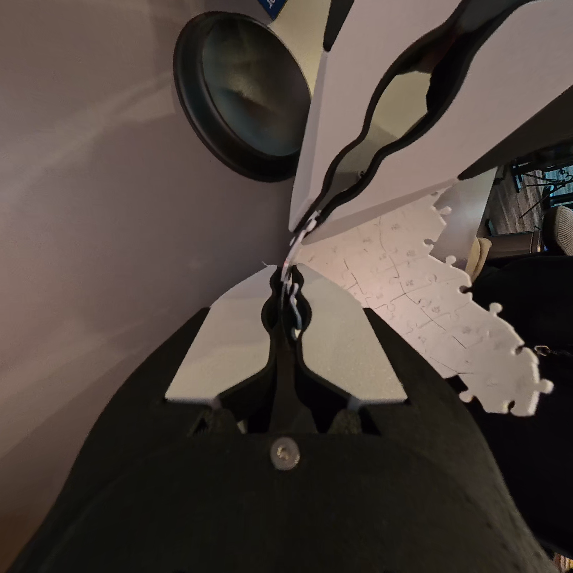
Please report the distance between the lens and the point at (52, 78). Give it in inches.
approx. 3.8 inches

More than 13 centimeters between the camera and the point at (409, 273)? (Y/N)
Y

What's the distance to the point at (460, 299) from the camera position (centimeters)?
approx. 15.5 centimeters

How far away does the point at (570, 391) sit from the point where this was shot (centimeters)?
approx. 23.4 centimeters

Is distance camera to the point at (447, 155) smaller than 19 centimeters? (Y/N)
Y

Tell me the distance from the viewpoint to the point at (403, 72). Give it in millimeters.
approx. 88 millimeters

